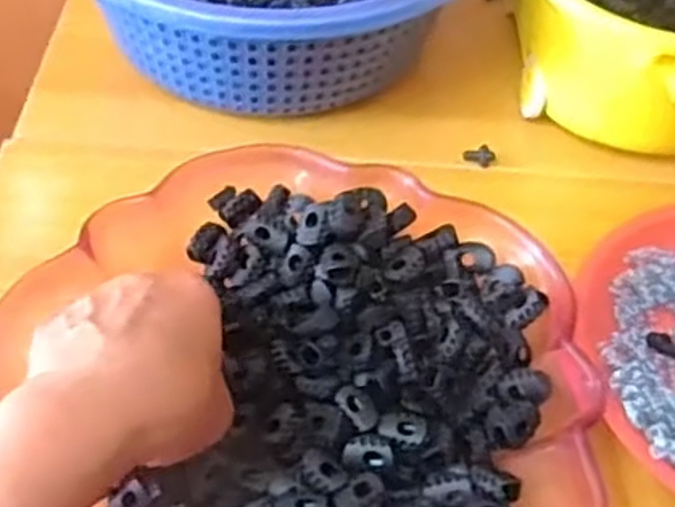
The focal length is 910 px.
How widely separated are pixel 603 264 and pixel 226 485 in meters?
0.230

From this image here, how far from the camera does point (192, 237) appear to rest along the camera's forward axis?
448mm

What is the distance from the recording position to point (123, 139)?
550mm

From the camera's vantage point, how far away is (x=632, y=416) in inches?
16.50

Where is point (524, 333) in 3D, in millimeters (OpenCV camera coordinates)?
(85, 36, 424)

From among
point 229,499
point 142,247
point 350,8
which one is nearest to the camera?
point 229,499

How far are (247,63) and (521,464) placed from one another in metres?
0.260

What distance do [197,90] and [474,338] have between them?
0.747ft

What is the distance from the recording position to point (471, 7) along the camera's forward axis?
658 millimetres

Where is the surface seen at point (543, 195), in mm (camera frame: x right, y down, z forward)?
(122, -35, 543)

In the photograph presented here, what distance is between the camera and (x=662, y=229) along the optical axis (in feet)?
1.646

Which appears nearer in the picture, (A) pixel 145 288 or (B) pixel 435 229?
(A) pixel 145 288

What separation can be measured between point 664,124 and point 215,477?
31.3cm

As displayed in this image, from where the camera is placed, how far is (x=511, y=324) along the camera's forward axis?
0.418 meters

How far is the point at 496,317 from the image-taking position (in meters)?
0.423

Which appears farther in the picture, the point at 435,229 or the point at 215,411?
the point at 435,229

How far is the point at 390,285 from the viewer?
430 mm

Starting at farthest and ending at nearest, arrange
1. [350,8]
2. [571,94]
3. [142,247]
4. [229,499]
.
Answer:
[571,94] → [350,8] → [142,247] → [229,499]

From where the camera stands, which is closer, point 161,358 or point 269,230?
point 161,358

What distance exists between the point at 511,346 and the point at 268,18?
0.209 metres

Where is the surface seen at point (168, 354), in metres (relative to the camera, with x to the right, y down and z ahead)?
(-0.061, 0.036, 0.328)

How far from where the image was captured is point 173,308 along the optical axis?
1.134ft
